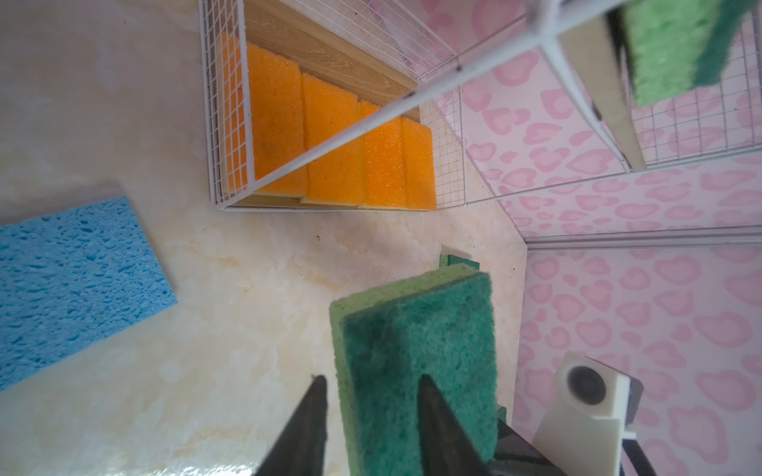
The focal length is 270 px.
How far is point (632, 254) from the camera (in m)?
0.683
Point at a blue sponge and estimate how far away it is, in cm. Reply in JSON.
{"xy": [83, 281], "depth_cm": 16.1}
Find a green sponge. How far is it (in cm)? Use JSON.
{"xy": [411, 328], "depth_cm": 10.3}
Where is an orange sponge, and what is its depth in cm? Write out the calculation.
Pixel: (416, 134)
Opposite edges: (417, 123), (421, 209)
Span in pixels = sqrt((421 - 417)^2 + (209 - 123)^2) = 86 px
True span ≈ 11.5 cm
Distance = focal length * true span / span in pixels = 270 * 11.5 / 86 = 36.1 cm
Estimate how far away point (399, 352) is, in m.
0.101
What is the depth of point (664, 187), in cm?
53.4
